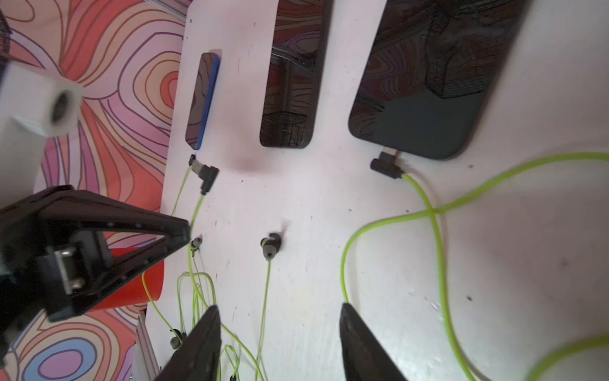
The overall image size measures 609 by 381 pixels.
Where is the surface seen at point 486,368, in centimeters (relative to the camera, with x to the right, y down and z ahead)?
(8.0, 7.4, 11.8)

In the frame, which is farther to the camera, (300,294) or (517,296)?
(300,294)

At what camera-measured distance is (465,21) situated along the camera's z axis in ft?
0.42

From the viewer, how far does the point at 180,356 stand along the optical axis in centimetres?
6.2

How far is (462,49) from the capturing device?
0.13m

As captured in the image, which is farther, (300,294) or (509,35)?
(300,294)

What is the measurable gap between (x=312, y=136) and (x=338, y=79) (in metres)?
0.05

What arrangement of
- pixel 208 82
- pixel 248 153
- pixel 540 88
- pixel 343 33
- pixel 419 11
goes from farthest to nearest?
1. pixel 208 82
2. pixel 248 153
3. pixel 343 33
4. pixel 419 11
5. pixel 540 88

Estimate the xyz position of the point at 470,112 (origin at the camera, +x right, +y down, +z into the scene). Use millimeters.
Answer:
(80, -36, 124)

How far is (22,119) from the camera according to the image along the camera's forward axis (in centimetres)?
11.2

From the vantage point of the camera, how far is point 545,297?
10.7cm

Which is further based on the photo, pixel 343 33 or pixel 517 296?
pixel 343 33

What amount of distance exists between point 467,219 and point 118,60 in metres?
0.69

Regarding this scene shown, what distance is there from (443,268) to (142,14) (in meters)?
0.73

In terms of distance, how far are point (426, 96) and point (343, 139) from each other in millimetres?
60

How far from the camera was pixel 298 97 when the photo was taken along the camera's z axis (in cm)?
21.4

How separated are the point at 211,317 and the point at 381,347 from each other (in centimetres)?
5.4

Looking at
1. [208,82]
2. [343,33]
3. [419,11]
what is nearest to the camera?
[419,11]

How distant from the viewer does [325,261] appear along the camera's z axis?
0.18 meters

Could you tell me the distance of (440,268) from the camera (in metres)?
0.13

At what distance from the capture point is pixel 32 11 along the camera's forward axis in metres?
0.40

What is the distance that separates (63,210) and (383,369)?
0.596ft

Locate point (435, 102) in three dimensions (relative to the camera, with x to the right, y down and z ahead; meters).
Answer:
(0.070, -0.044, 0.135)
